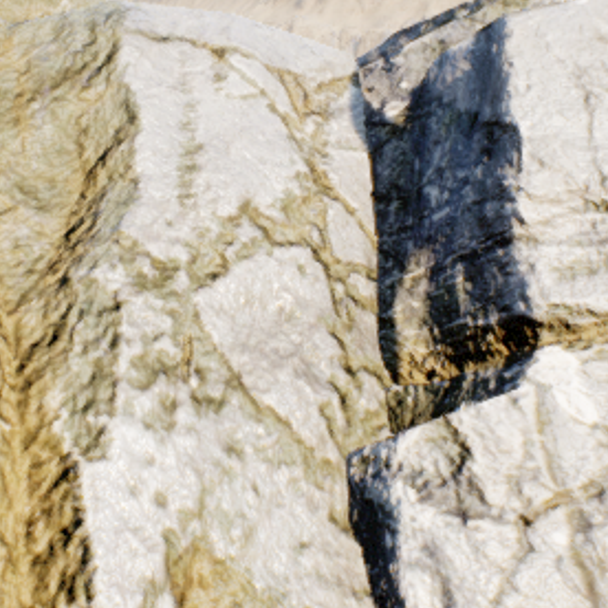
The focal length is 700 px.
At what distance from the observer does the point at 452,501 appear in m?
4.87

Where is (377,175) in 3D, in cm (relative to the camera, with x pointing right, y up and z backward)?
(77, 142, -755)

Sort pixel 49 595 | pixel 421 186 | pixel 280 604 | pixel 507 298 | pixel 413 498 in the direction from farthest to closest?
1. pixel 421 186
2. pixel 507 298
3. pixel 413 498
4. pixel 280 604
5. pixel 49 595

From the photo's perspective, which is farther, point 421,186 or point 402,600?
point 421,186

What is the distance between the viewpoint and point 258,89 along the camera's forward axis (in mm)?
7150

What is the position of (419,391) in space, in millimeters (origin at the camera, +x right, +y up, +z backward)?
(879, -619, -5983)

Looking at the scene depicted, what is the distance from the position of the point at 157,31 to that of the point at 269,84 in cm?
134

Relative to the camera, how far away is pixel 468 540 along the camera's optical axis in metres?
4.73

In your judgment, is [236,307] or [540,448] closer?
[540,448]

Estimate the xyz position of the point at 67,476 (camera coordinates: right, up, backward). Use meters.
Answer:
(-1.42, -0.98, -4.31)

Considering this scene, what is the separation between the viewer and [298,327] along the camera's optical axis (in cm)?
596

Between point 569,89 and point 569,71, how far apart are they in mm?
193

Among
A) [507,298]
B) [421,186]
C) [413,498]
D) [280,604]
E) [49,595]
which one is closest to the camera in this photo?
[49,595]

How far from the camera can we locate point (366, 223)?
23.3 feet

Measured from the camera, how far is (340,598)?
16.0ft

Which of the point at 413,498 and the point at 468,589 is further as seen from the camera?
the point at 413,498

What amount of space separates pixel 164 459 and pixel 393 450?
158 centimetres

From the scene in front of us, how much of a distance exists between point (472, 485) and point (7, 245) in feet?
12.2

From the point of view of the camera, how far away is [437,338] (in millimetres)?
6122

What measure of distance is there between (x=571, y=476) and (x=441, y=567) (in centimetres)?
96

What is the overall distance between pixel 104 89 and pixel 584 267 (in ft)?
14.3

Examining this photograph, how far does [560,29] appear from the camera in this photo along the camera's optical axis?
6125mm

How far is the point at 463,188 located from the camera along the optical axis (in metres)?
6.24
